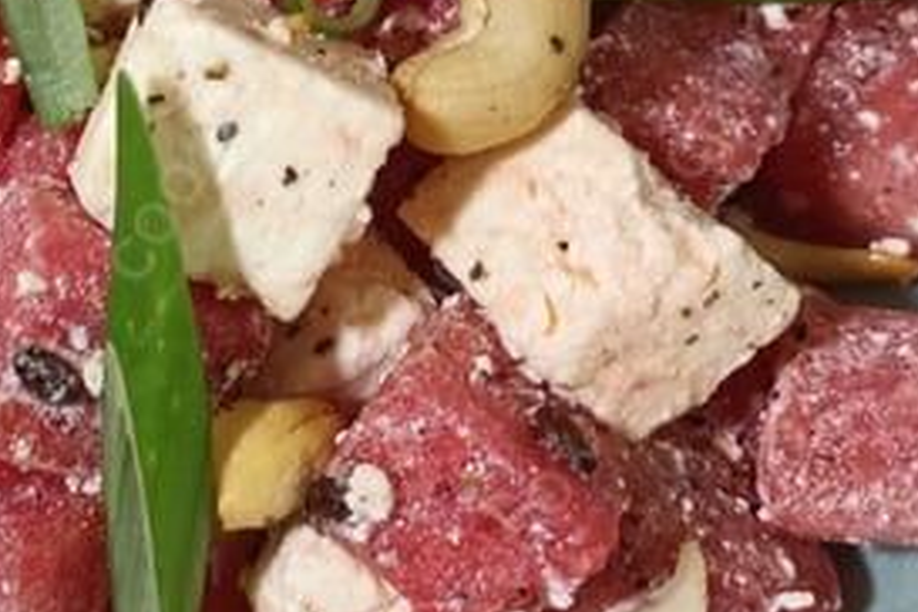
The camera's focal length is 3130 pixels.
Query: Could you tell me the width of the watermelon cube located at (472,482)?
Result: 0.026 meters.
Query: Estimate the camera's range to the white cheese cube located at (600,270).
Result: 0.274 meters.
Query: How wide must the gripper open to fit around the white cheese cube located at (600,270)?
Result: 0.021 meters.
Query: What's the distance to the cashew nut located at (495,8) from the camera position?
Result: 0.272 meters.
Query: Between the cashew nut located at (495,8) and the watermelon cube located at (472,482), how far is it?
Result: 0.041 meters.
